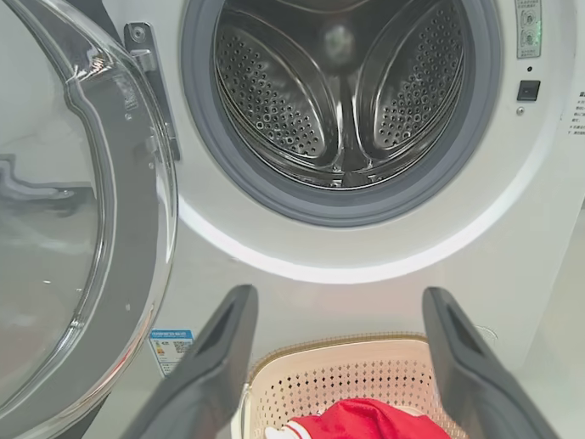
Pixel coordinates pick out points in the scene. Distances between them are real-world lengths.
Point (61, 61) from point (109, 144), distance?
Roughly 2.8 inches

which is deeper point (61, 61) or point (574, 329)
Point (574, 329)

Which is further into the scene, point (294, 132) or point (345, 282)?
Point (294, 132)

